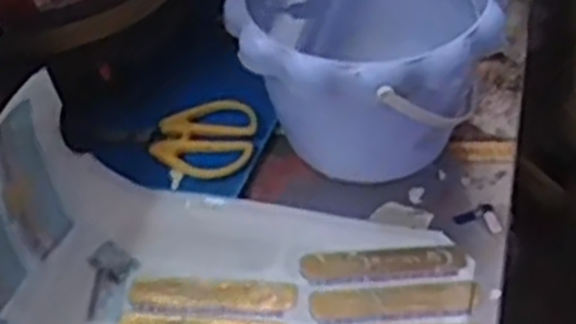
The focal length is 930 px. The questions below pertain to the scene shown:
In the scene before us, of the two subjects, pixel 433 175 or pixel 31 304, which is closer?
pixel 31 304

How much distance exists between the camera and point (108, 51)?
0.613 meters

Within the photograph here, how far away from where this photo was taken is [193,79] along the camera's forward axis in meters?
0.617

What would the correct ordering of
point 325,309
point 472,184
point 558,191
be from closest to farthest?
point 325,309 → point 472,184 → point 558,191

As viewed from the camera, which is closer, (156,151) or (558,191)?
(156,151)

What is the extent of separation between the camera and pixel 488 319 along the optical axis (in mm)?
501

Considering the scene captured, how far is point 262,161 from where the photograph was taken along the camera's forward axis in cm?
58.9

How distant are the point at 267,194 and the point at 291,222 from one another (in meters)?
0.029

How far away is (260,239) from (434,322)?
4.56 inches

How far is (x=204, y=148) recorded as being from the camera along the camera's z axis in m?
0.592

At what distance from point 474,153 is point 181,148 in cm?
18.5

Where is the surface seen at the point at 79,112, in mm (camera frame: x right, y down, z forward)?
(-132, -32, 600)

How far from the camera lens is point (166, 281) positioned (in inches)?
21.15

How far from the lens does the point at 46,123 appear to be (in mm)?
516

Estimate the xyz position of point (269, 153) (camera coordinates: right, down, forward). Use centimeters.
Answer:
(-1.2, -0.5, 59.4)

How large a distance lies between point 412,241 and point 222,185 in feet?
0.398

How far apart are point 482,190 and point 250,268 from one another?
0.487 feet

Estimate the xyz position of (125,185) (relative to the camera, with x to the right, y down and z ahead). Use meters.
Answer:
(-0.099, 0.014, 0.578)

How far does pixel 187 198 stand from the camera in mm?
572

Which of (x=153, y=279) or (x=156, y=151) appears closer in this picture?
(x=153, y=279)

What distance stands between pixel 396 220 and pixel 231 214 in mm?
99

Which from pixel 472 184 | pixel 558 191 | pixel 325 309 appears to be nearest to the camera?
pixel 325 309

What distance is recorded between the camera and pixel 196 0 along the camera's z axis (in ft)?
2.087
